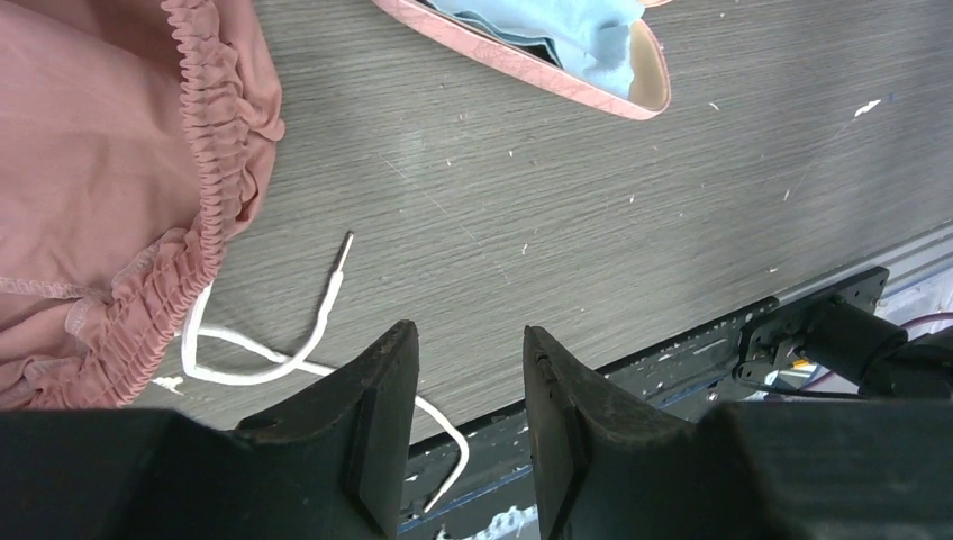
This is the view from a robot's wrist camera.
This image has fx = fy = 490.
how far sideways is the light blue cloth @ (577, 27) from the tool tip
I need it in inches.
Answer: right: 2
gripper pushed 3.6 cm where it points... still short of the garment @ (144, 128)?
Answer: yes
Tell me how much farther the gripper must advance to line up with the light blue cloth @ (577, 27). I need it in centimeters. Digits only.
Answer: 15
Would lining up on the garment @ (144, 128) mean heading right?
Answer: no
